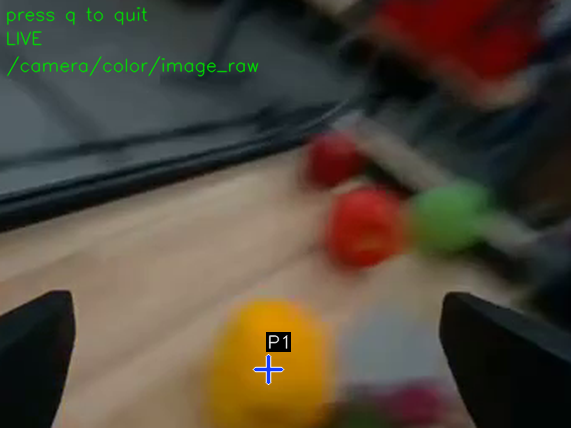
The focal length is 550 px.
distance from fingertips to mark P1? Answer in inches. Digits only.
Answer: 7.9
